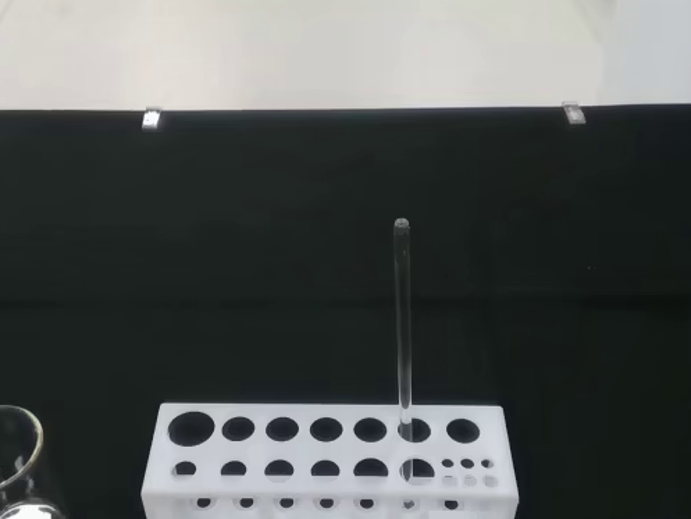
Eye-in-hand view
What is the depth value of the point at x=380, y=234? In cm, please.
Roughly 84.2 cm.
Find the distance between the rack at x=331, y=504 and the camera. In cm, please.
Roughly 52.8 cm.
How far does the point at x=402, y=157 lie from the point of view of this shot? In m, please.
Roughly 0.947 m.
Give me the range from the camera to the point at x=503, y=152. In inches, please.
Roughly 37.8 in.
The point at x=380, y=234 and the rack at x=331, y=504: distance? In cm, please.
Roughly 36.4 cm.
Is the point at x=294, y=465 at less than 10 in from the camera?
No.
